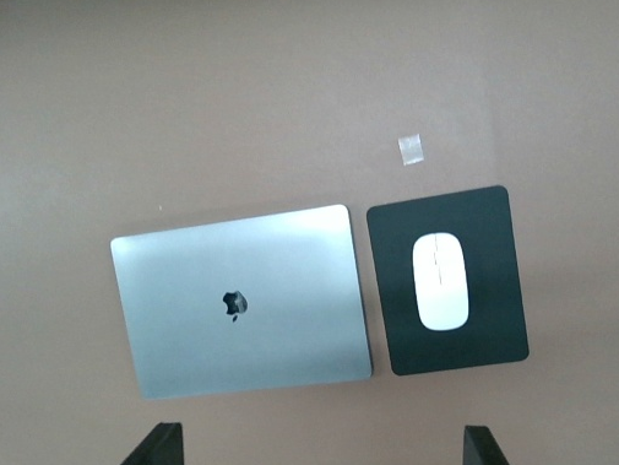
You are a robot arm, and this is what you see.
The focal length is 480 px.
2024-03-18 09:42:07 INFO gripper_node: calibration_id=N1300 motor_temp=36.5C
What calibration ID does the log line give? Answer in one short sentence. The calibration ID is N1300.
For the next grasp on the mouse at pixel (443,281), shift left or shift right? Right
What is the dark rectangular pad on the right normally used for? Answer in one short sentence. It gives a computer mouse a smooth surface to slide on.
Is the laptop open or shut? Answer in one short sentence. The laptop is shut.
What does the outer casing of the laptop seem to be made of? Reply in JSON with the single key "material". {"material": "metal"}
